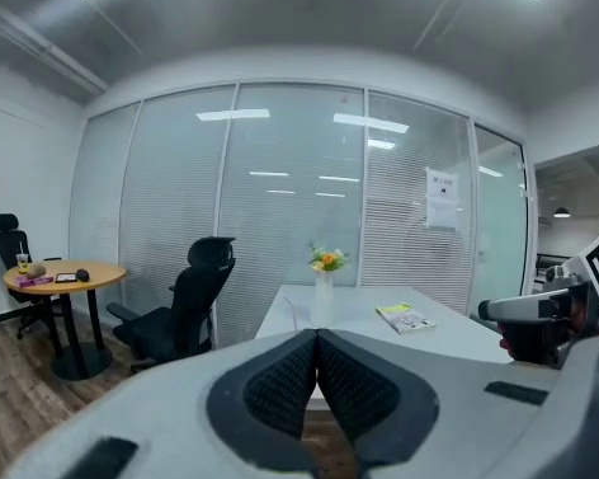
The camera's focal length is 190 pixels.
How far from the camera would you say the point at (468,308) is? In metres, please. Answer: Along the camera's viewing axis, the point at (468,308) is 1.33 meters out.
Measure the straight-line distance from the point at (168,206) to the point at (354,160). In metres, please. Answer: distance from the point at (168,206) to the point at (354,160) is roughly 1.56 meters
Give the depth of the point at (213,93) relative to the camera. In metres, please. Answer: Measured from the camera, the point at (213,93) is 1.42 meters away.
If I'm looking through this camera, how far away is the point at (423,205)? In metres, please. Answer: The distance from the camera to the point at (423,205) is 1.34 meters.
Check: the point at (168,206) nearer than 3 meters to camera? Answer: yes
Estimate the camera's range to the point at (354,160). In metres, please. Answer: The distance from the camera to the point at (354,160) is 1.36 meters.
